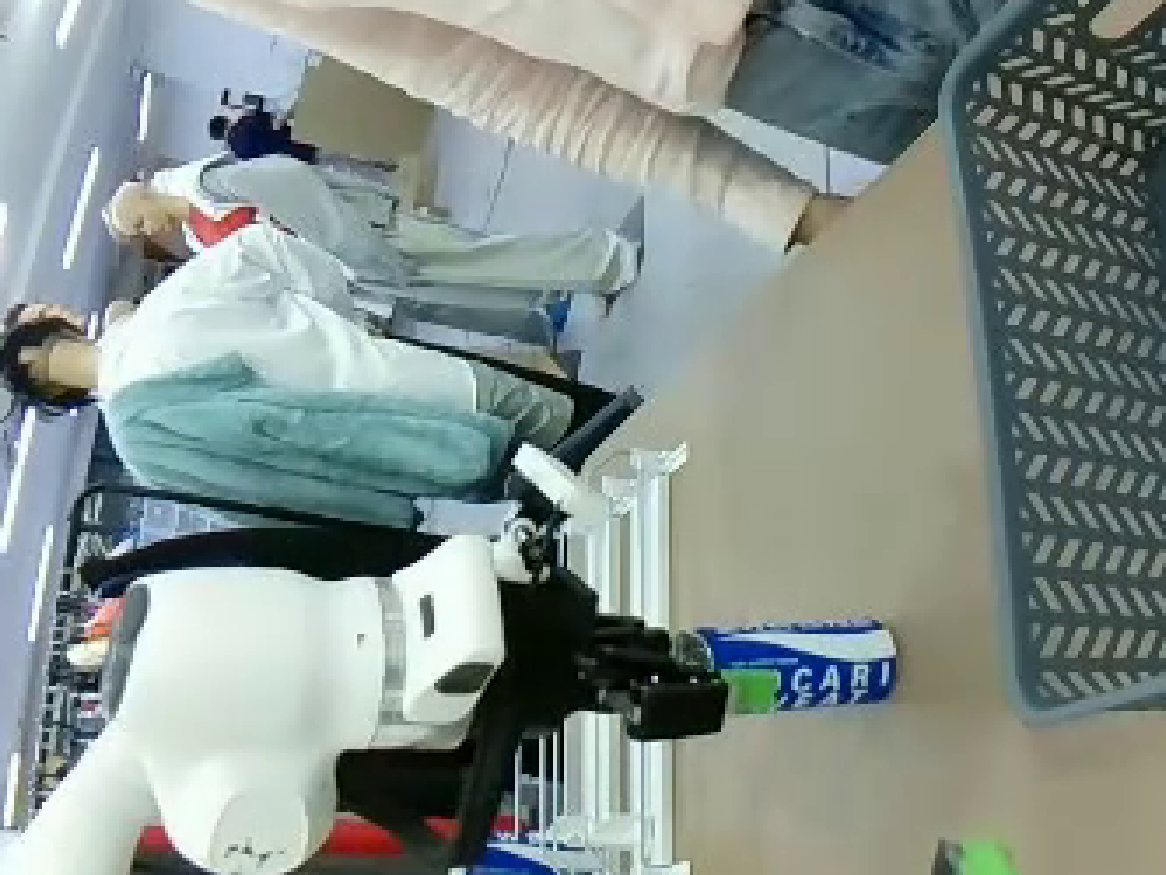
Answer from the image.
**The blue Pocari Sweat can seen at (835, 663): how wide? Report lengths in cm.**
Close to 5.1 centimetres.

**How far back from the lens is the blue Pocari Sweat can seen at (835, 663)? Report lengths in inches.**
The camera is 28.5 inches from the blue Pocari Sweat can seen at (835, 663).

